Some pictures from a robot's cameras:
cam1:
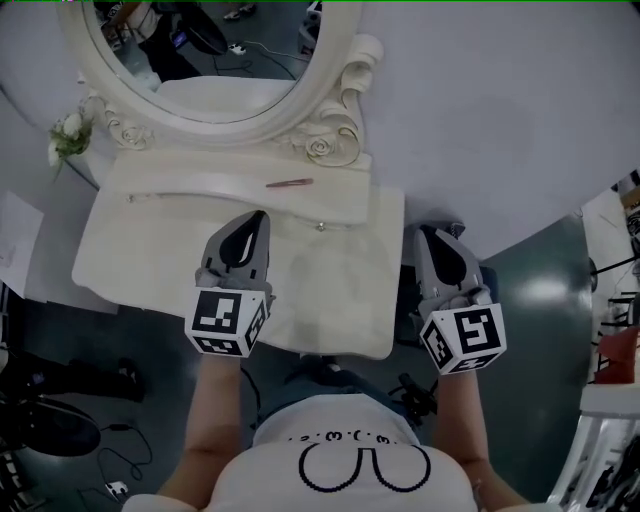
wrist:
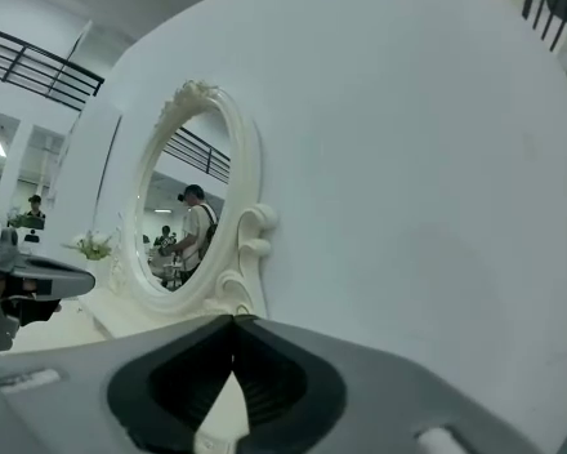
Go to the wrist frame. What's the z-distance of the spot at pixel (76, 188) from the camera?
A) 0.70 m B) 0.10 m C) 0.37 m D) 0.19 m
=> A
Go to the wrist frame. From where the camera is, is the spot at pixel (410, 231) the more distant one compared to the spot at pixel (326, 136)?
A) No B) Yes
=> A
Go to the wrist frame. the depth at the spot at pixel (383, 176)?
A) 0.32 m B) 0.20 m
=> A
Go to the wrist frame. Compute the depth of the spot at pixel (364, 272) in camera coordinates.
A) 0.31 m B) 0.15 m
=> A
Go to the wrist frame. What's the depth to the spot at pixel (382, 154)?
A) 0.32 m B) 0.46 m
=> A
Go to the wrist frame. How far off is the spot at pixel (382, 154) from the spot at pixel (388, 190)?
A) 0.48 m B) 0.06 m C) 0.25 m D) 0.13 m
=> B
